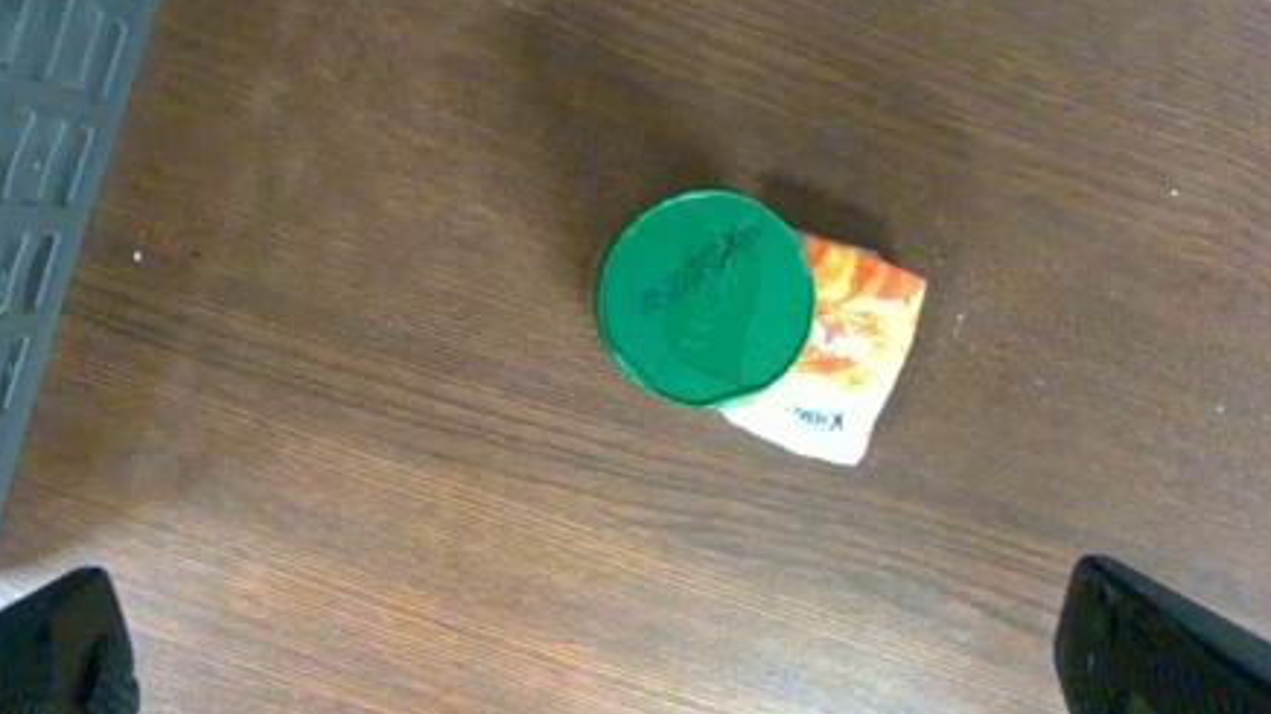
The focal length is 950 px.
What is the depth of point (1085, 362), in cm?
37.4
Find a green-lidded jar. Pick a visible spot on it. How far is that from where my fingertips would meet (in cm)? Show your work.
Where the fingertips would meet: at (591, 617), depth ~ 9.5 cm
Green-lidded jar: at (704, 281), depth ~ 28.6 cm
Forward = object depth - fingertip depth = 28.6 - 9.5 = 19.1 cm
Right of the fingertips ~ 3.2 cm
Down from the fingertips ~ -3.4 cm
Distance = sqrt(forward**2 + right**2 + down**2) = sqrt(19.1**2 + 3.2**2 + (-3.4)**2) = 19.7 cm
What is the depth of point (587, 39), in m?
0.365
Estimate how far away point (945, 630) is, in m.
0.373
